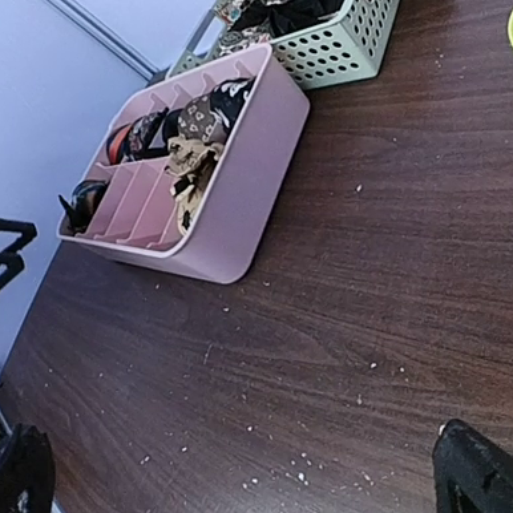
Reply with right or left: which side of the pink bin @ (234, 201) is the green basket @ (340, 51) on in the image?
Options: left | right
right
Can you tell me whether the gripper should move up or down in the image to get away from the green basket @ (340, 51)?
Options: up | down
down
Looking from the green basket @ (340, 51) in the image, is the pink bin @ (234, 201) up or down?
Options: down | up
down
